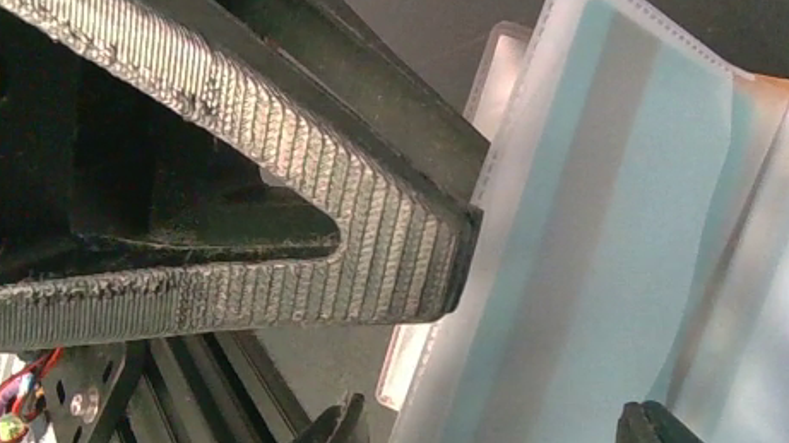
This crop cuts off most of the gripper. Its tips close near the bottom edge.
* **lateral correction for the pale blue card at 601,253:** right
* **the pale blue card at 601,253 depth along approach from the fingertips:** 2.8cm
